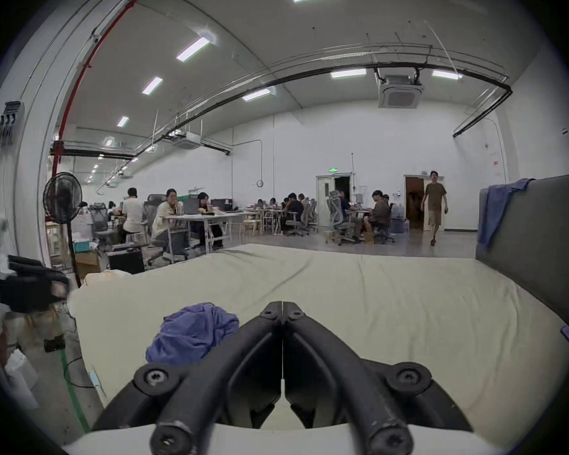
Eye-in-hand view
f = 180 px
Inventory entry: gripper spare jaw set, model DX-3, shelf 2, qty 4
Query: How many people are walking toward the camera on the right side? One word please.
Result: One
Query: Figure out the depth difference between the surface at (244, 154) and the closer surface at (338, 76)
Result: Compared with the surface at (338, 76), the surface at (244, 154) is farther from the lens by 13.2 feet.
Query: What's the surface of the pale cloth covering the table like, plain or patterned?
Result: It's a plain pale cloth with soft wrinkles and no printed pattern.
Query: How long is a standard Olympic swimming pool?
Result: 50 metres
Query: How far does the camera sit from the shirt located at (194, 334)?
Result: The shirt located at (194, 334) is at a depth of 1.1 feet.
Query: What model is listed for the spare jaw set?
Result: Model DX-3
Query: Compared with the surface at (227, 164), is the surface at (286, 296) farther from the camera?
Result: Nope.
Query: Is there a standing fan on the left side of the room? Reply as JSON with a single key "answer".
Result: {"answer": "yes"}
